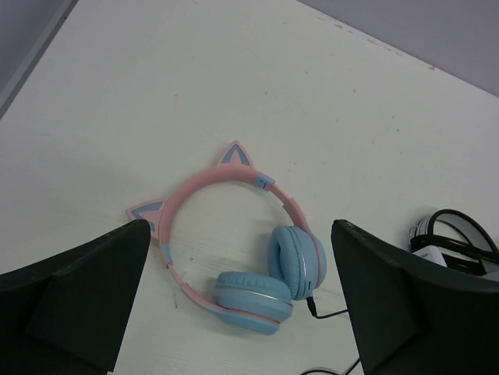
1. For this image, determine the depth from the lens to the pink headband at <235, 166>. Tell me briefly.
39.8 centimeters from the camera.
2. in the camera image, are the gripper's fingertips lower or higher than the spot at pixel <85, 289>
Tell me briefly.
In the camera image, the gripper's fingertips appear higher than the spot at pixel <85, 289>.
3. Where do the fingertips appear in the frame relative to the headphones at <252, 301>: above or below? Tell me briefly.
In the frame, the fingertips are above the headphones at <252, 301>.
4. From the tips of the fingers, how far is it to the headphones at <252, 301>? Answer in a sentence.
I estimate 18.1 centimeters.
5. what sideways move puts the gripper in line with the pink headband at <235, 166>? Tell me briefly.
1.5 centimeters to the left, approximately.
